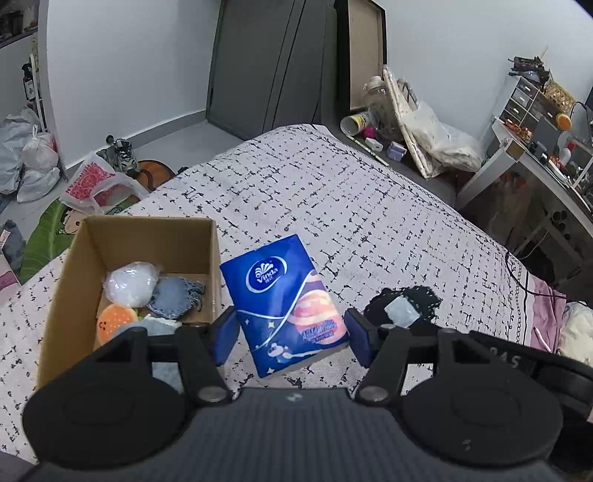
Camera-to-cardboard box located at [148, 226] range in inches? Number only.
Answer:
10.1
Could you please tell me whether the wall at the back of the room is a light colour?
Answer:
Yes, the wall at the back is a light colour.
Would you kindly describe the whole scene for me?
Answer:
A black gripper is holding a blue packet above a surface covered with a white cloth that has a dark pattern. An open cardboard box with several soft-looking items stands on the left. Behind it are a dark cabinet, some plastic bags on the floor and a cluttered desk on the right.
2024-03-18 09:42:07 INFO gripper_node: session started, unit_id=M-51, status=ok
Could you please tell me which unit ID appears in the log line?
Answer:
The unit ID is M-51.
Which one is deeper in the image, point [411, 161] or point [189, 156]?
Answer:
point [189, 156]
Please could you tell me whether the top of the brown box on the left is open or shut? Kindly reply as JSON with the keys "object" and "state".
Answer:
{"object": "brown box", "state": "open"}
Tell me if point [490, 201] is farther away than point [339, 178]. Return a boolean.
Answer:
True
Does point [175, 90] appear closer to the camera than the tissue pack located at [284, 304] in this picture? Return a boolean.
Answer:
False
